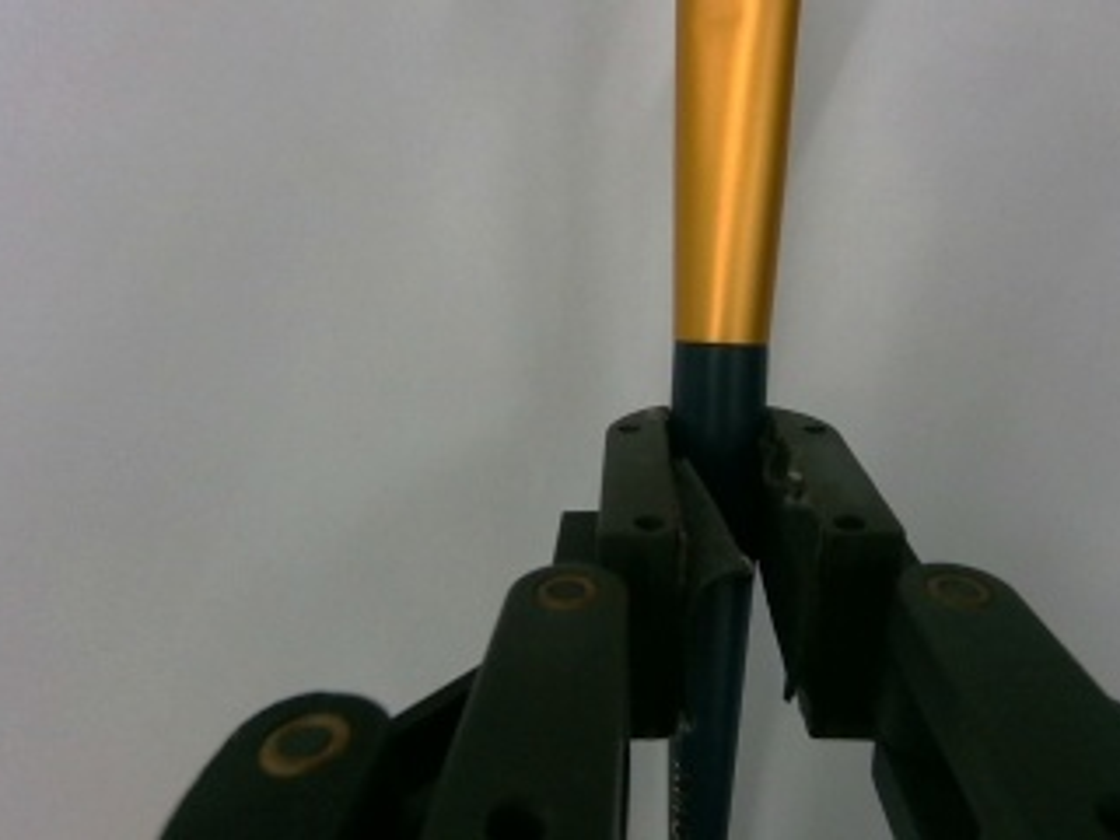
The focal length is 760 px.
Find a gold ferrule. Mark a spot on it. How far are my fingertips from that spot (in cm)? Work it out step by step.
Where the fingertips would meet: pixel (719, 470), depth ≈ 11.4 cm
Gold ferrule: pixel (733, 197), depth ≈ 8.2 cm
Forward = object depth - fingertip depth = 8.2 - 11.4 = -3.2 cm
Right of the fingertips ≈ -0.1 cm
Down from the fingertips ≈ -3.1 cm
Total distance = sqrt(forward^2 + right^2 + down^2) = sqrt((-3.2)^2 + (-0.1)^2 + (-3.1)^2) = 4.5 cm
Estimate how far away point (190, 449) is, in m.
0.134
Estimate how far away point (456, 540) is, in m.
0.135
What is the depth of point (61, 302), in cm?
13.4
